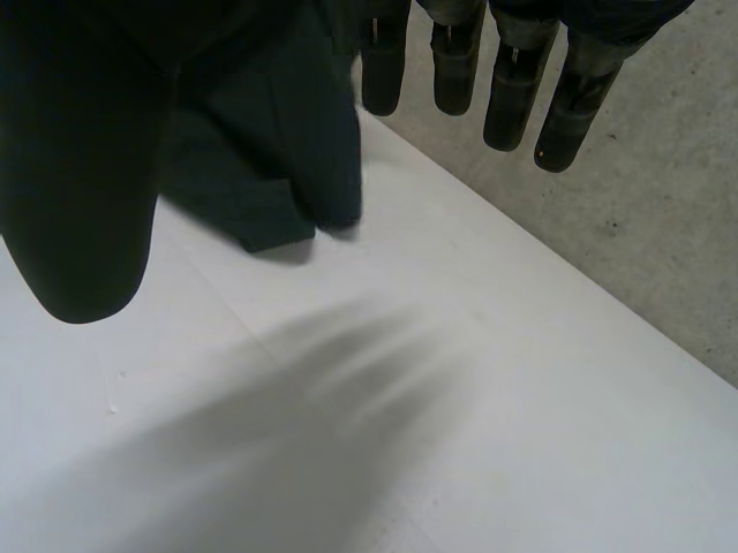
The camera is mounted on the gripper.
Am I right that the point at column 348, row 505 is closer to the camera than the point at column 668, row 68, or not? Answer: Yes.
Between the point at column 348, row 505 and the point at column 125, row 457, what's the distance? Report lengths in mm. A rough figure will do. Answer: Between the point at column 348, row 505 and the point at column 125, row 457, the distance is 87 millimeters.
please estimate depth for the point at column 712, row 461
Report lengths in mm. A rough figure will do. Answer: The point at column 712, row 461 has a depth from the camera of 363 millimeters.
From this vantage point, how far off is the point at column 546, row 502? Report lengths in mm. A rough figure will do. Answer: The picture puts the point at column 546, row 502 at a depth of 235 millimeters.
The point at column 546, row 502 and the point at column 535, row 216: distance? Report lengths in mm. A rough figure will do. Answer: The point at column 546, row 502 and the point at column 535, row 216 are 509 millimeters apart.
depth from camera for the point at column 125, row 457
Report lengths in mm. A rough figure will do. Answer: Seen from the camera, the point at column 125, row 457 lies at a depth of 158 millimeters.
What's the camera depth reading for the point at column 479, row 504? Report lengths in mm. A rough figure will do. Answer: Seen from the camera, the point at column 479, row 504 lies at a depth of 214 millimeters.
